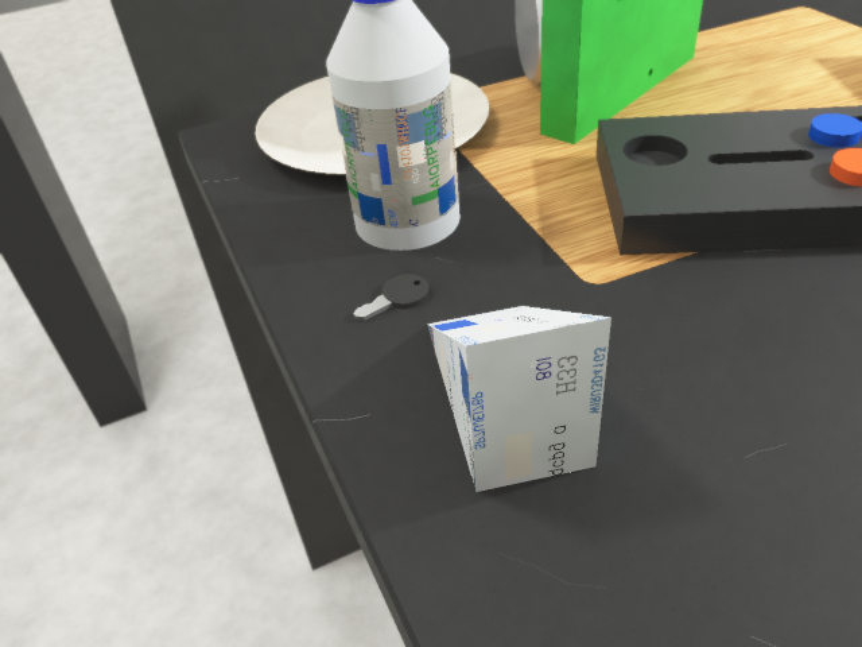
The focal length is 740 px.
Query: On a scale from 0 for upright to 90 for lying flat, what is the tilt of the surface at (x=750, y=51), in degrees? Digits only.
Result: 90
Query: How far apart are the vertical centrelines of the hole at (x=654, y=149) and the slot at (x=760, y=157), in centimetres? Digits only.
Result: 5.7
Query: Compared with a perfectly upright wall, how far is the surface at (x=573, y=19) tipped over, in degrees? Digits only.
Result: 0
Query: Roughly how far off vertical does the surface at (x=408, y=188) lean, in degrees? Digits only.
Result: 0
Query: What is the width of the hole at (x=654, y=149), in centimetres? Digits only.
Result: 3.6
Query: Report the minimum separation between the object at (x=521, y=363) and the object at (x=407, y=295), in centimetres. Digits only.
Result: 1.6
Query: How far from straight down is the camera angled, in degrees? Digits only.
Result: 49
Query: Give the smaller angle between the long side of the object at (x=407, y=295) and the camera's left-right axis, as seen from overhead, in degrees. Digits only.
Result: 45
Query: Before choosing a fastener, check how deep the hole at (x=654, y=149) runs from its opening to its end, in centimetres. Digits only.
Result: 1.0
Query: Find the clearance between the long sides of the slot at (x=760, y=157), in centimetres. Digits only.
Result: 1.2
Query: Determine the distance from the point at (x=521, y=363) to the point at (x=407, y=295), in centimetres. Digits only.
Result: 14.2
